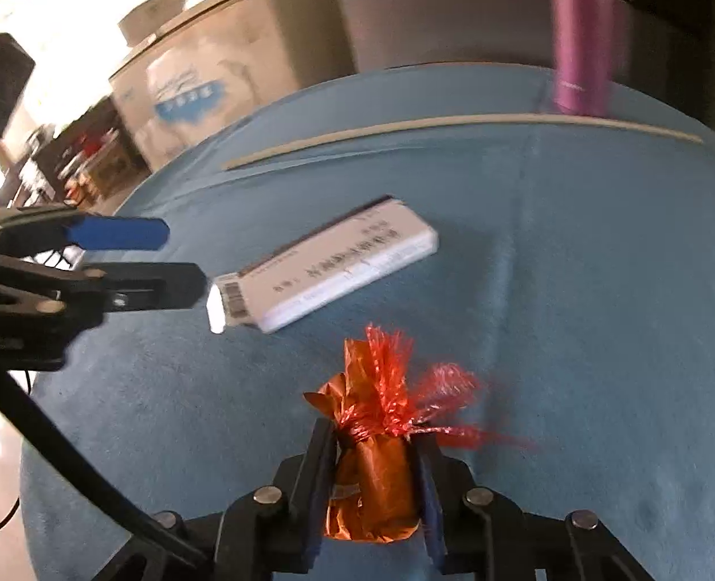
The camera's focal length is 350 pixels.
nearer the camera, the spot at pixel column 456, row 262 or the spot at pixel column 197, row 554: The spot at pixel column 197, row 554.
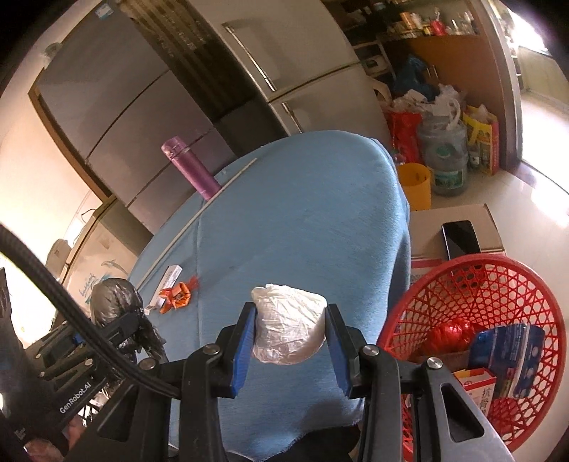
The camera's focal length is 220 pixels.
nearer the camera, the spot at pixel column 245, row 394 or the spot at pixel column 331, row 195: The spot at pixel column 245, row 394.
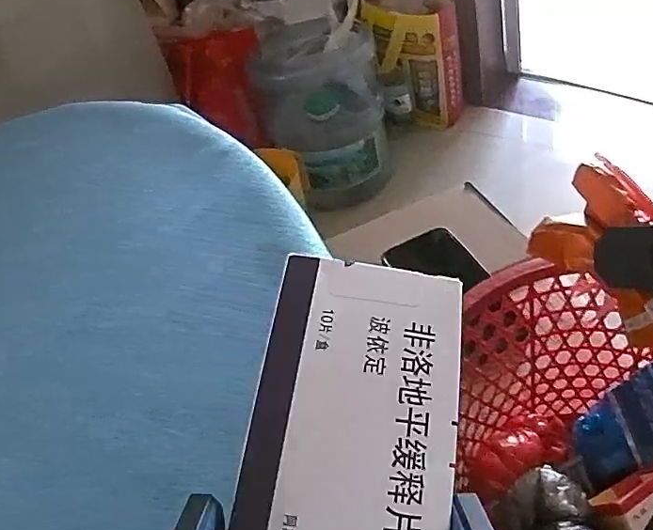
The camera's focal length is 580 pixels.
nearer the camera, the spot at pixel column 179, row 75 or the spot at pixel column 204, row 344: The spot at pixel column 204, row 344.
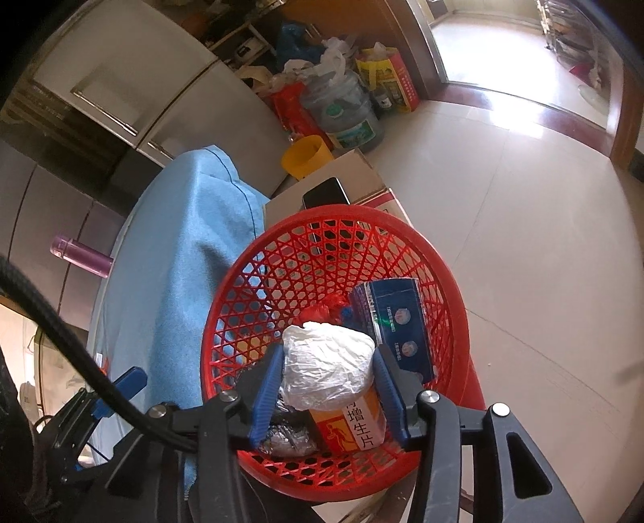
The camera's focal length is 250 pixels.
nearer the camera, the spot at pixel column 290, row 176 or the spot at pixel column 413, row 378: The spot at pixel column 413, row 378.
